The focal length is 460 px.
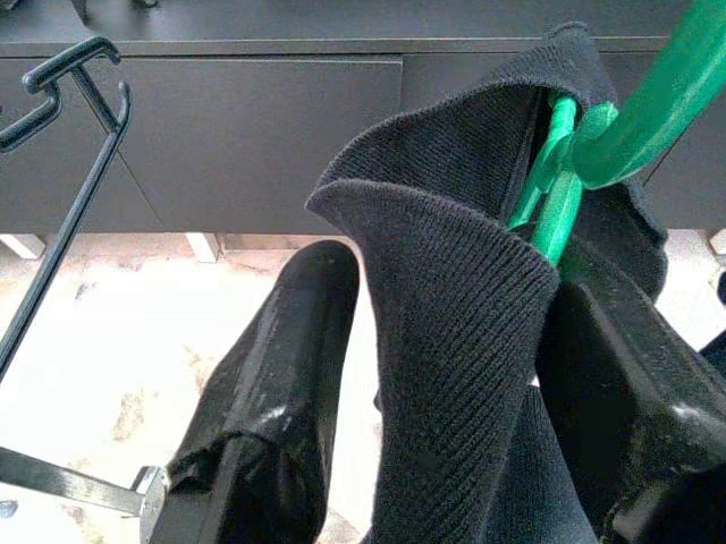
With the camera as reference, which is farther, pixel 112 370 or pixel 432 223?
pixel 112 370

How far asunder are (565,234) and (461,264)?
24 millimetres

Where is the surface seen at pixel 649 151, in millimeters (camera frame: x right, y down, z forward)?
(39, -16, 62)

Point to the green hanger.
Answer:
(567, 180)

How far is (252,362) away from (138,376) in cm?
93.7

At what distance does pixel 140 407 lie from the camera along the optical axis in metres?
0.848

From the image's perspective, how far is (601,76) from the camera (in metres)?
0.100

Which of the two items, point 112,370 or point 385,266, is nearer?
point 385,266

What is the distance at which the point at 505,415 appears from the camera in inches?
2.54

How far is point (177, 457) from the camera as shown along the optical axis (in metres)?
0.060

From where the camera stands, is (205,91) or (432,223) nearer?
(432,223)

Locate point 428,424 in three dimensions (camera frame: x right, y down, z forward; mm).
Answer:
(10, 23, 67)

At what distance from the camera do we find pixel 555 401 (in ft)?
0.244

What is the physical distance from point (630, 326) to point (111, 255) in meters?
1.123

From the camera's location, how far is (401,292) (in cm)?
7.6

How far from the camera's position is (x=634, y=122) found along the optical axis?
6.1 centimetres

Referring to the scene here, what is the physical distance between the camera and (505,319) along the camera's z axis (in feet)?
0.214

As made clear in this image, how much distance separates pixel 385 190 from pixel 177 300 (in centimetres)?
97.4
